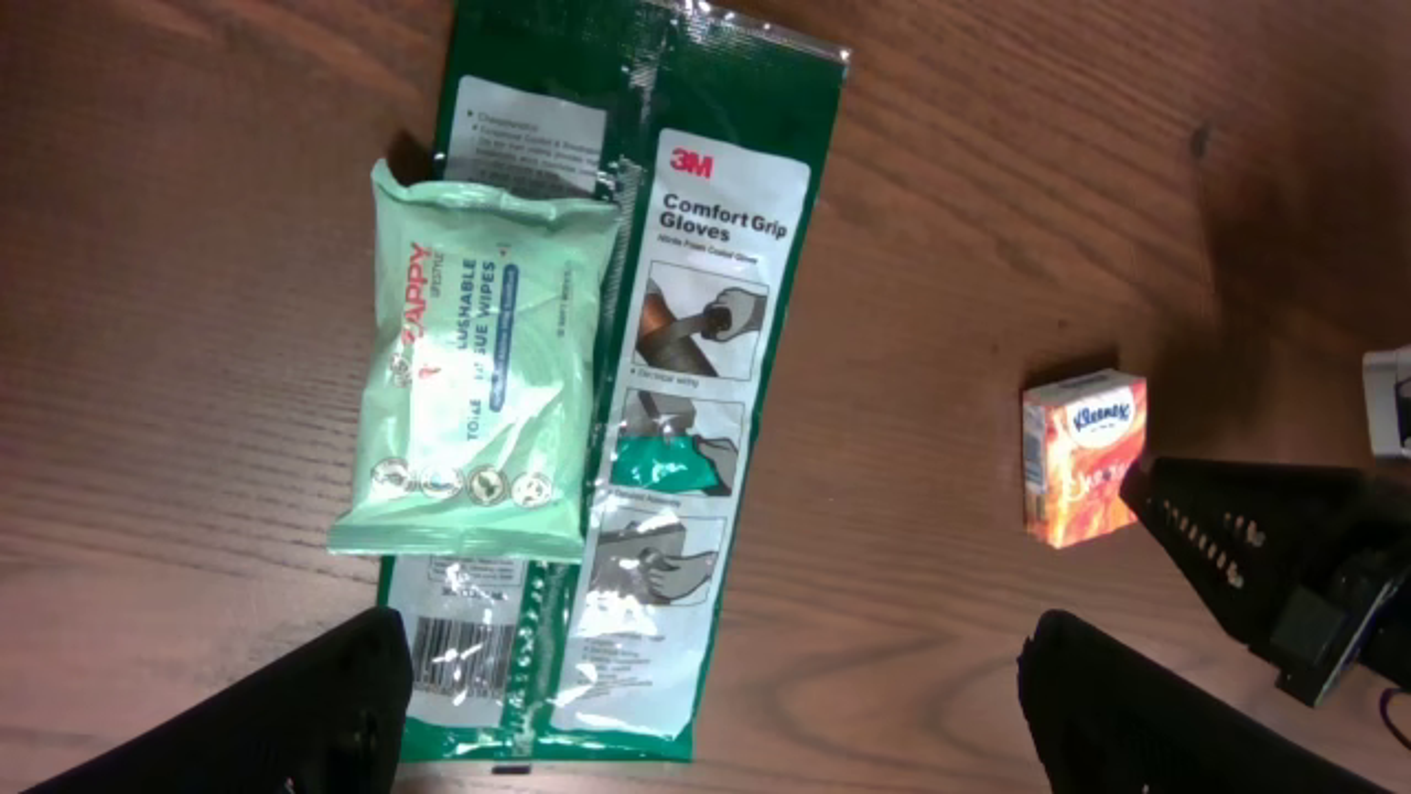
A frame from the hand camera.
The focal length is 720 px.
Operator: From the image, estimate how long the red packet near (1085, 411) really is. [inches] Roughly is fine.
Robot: approx. 3 in
